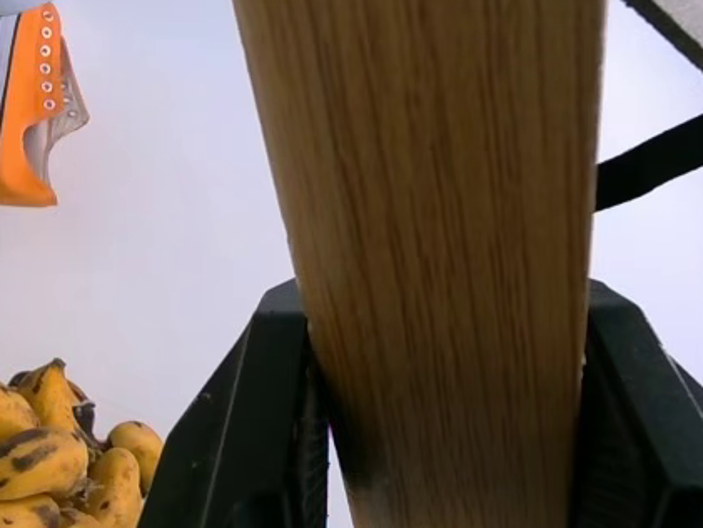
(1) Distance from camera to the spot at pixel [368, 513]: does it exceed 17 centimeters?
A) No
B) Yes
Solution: A
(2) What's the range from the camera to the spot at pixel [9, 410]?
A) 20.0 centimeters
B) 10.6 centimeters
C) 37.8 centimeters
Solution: C
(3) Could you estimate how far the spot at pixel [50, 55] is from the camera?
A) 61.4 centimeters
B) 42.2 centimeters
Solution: A
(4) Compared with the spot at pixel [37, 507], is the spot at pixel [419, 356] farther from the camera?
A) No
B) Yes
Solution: A
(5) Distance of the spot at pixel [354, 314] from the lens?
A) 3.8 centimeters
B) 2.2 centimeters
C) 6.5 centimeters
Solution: C
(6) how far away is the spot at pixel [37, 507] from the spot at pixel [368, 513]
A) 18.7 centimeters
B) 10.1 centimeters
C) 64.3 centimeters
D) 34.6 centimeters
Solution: D
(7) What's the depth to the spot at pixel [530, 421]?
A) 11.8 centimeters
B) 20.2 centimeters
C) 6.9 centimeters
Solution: C
